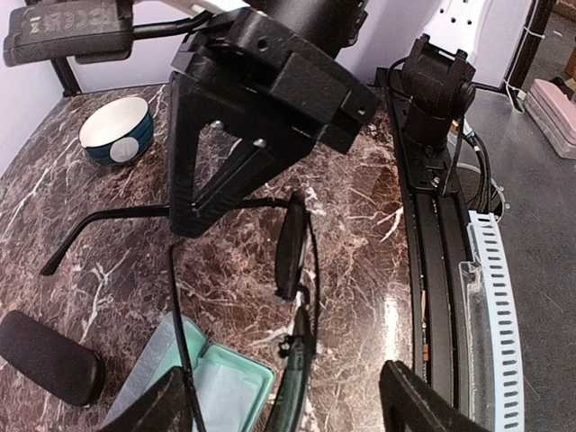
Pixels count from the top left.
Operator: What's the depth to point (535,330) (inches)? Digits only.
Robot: 9.4
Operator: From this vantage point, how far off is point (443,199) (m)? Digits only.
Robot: 0.346
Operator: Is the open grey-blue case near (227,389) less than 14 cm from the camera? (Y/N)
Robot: N
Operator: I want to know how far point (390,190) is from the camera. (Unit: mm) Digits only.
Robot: 360
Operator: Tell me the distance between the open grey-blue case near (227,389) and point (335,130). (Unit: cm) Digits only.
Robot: 22.9
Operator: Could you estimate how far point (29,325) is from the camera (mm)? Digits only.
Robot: 239
